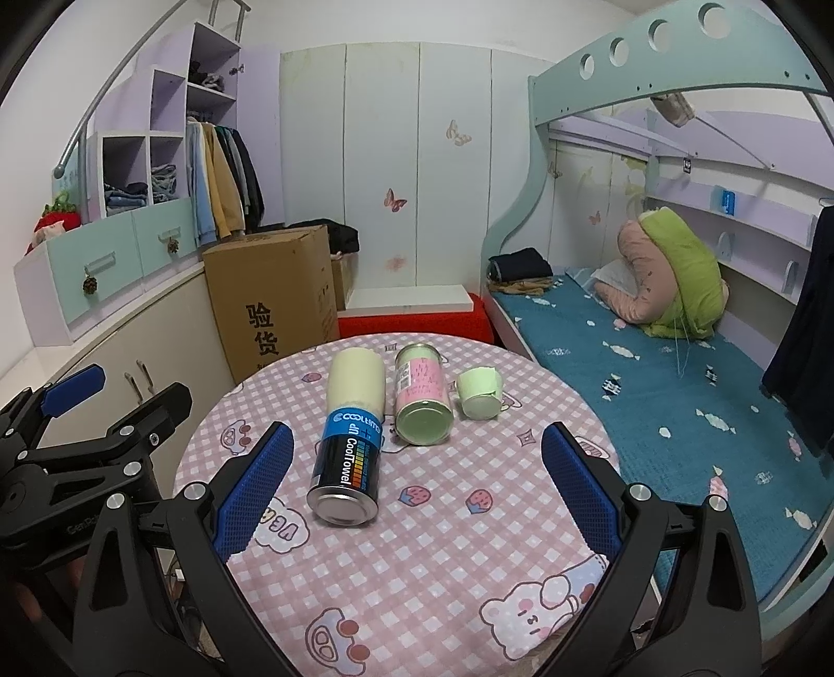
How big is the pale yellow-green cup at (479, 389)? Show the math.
Real size ≈ 6.7 cm
Opposite edges: (479, 367), (479, 420)
Apparent size = 420 - 367 = 53 px
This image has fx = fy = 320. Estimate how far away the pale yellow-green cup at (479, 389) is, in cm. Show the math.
Depth = focal length * real size / apparent size = 320 * 6.7 / 53 = 40.5 cm
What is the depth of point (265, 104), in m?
1.229
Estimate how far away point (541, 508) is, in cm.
27.2
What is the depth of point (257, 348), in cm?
116.9
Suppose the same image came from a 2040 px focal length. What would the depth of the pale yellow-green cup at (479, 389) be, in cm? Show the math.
Depth = focal length * real size / apparent size = 2040 * 6.7 / 53 = 257.9 cm
